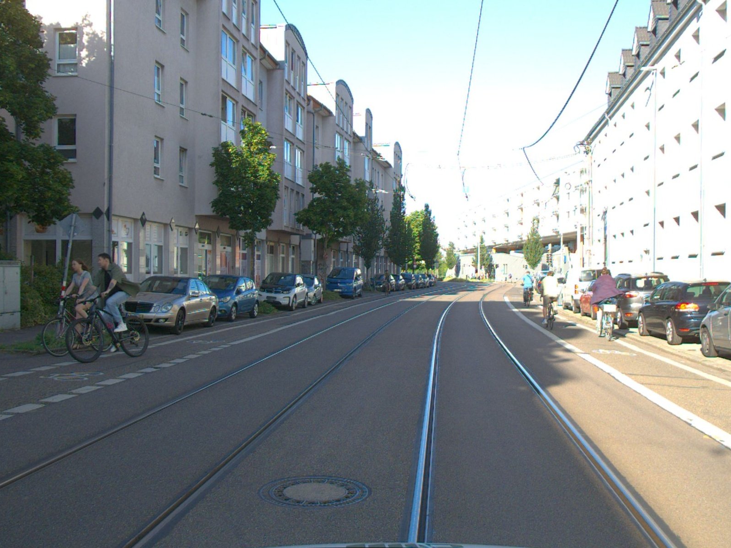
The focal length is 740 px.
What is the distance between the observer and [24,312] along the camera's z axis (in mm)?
18771

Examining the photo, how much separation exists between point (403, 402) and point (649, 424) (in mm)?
2757

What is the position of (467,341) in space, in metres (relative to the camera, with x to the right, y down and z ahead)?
(2.29, 1.45, 16.61)

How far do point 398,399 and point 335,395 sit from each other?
2.64ft

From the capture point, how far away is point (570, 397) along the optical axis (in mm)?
9283

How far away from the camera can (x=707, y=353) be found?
50.6 ft

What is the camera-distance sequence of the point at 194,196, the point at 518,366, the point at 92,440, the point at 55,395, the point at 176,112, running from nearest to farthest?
the point at 92,440 < the point at 55,395 < the point at 518,366 < the point at 176,112 < the point at 194,196

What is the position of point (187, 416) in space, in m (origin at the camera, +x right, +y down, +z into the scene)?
(-1.91, 1.45, 7.91)

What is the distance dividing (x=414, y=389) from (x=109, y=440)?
4.20 meters

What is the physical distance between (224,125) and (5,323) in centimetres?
1695

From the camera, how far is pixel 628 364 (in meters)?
13.1

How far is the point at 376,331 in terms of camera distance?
19.4 metres

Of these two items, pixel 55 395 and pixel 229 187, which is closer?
pixel 55 395

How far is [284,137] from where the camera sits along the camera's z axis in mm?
42703

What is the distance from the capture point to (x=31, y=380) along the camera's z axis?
10387 millimetres

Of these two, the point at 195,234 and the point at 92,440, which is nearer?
the point at 92,440

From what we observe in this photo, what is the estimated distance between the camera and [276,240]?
4492 centimetres

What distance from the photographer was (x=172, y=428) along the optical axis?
289 inches

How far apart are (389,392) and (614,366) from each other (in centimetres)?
506

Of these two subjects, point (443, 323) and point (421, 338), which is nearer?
point (421, 338)

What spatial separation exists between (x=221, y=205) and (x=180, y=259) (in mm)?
2747

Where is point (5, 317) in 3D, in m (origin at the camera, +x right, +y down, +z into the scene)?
(-8.59, 0.99, 17.60)

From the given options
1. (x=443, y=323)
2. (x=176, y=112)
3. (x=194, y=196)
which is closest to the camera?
(x=443, y=323)
